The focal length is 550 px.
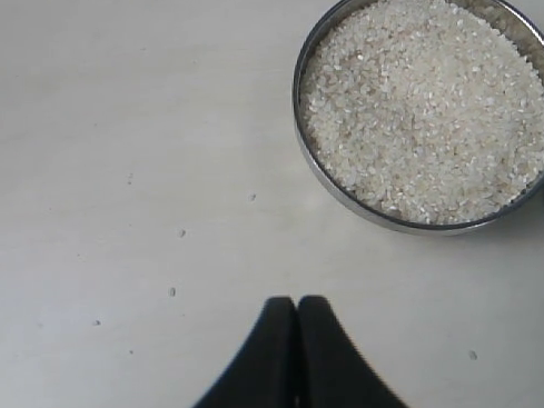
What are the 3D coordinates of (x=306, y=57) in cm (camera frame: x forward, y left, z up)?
(28.4, -1.8, 7.7)

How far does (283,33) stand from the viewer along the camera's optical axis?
1.171 feet

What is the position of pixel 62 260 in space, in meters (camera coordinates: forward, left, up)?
(0.318, 0.118, -0.032)

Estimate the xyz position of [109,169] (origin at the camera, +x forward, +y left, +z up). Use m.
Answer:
(0.333, 0.097, 0.021)

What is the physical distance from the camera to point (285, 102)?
1.126ft

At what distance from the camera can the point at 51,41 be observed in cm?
35.7

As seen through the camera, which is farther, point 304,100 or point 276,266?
point 276,266

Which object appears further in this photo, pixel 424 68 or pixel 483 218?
pixel 424 68

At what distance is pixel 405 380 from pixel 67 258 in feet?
0.656

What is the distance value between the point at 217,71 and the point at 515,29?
17.6 cm

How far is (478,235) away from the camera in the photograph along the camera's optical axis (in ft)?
1.042

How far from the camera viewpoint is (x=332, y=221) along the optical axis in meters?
0.321

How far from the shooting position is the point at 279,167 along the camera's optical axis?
1.087 feet

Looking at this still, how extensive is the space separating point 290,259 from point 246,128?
3.41 inches

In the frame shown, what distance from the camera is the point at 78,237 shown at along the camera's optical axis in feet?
1.054

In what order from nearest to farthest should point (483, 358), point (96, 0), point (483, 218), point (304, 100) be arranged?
point (483, 218), point (304, 100), point (483, 358), point (96, 0)

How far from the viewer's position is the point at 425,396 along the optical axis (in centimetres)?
29.4

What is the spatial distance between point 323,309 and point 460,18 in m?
0.240

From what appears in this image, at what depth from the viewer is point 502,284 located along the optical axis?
31.0cm

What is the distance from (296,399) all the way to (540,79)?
0.819 ft

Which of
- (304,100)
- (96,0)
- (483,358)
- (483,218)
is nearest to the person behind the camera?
(483,218)

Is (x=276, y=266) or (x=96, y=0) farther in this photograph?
(x=96, y=0)

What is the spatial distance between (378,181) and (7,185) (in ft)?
0.716
